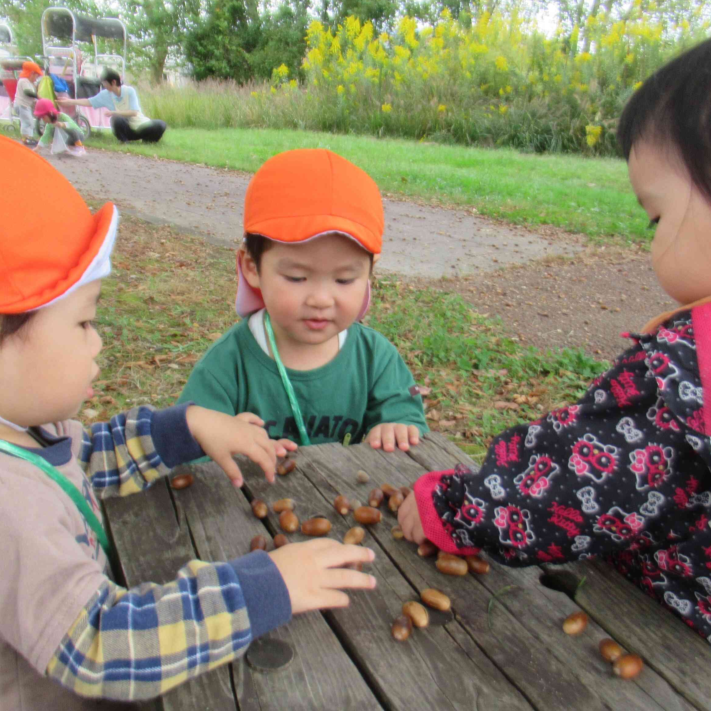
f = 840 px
### In this picture, how far from the camera is the pink cuff on sleeve at (432, 515)?
66.7 centimetres

### In this picture, how far from the camera is the green lanyard at (7, 449)?
58.3 centimetres

### In this picture, how far from the camera is the plaid sleeve at (153, 635)?
53.6 centimetres

### In this picture, how far from the camera is pixel (609, 594)?
64.3 centimetres

### In this picture, how far from the camera is pixel (150, 435)?
76.1 centimetres

### In this picture, how far from the camera is pixel (530, 623)?
60.4 centimetres

